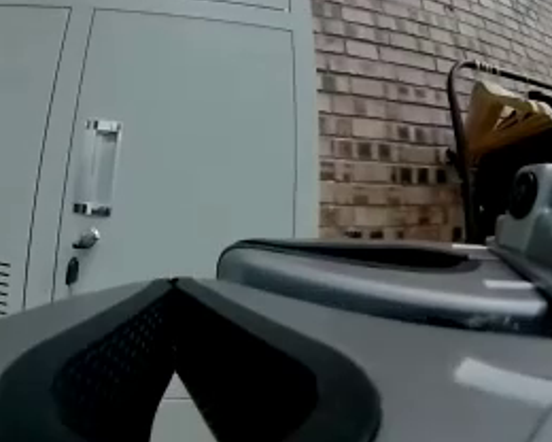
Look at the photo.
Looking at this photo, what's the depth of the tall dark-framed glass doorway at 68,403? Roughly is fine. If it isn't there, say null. null
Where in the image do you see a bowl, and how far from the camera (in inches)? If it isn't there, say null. null
Could you figure out which of the surface at 75,132 and the surface at 349,1 is farther away? the surface at 349,1
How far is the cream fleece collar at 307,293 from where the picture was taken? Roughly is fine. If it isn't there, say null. null
What's the depth to the locker door at 196,134? Roughly is fine. If it isn't there, say null. 13 inches
Which would the camera see as farther away: the surface at 355,300 or the surface at 11,94? the surface at 11,94
